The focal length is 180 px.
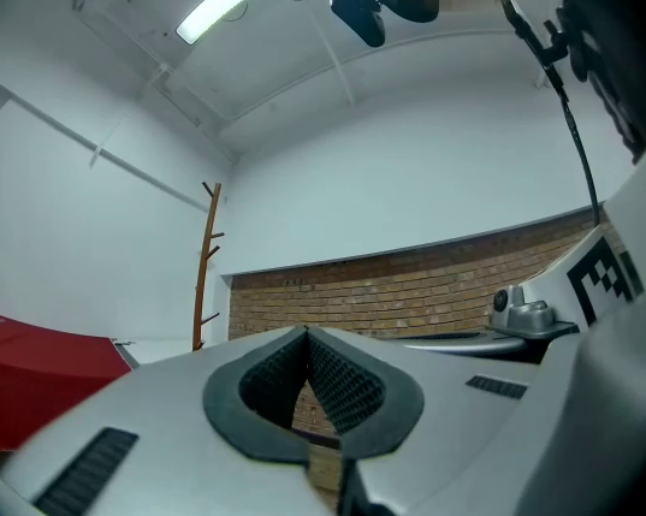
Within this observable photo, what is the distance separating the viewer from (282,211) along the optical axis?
5.113ft

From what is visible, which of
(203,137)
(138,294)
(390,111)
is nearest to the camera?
(138,294)

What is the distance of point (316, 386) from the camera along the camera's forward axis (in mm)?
97

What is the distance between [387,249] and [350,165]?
764mm

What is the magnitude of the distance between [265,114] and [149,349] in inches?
100.78

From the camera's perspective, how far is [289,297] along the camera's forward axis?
1495mm

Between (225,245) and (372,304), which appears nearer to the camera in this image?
(372,304)

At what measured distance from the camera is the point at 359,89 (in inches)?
56.54

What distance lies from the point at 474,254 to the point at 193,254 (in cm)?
230.9

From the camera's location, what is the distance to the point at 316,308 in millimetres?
1383

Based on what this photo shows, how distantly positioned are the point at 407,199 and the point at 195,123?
234.7cm

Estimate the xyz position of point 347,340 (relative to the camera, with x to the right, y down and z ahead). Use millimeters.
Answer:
(13, 43, 91)

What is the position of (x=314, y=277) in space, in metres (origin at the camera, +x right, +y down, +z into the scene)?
(-0.066, 0.154, 1.451)

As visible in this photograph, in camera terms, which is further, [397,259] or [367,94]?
[367,94]

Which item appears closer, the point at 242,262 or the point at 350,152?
the point at 350,152

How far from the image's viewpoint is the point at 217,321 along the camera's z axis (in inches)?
61.93

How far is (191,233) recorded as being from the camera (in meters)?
1.52

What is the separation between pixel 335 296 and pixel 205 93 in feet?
8.11

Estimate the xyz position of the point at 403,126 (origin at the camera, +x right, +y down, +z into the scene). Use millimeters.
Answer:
(701, -1081, 1259)

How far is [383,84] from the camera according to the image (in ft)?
4.52

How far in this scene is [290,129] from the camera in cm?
181.9

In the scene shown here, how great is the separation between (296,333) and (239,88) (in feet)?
8.03

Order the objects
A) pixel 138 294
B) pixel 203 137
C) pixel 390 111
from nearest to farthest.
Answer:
pixel 138 294
pixel 390 111
pixel 203 137
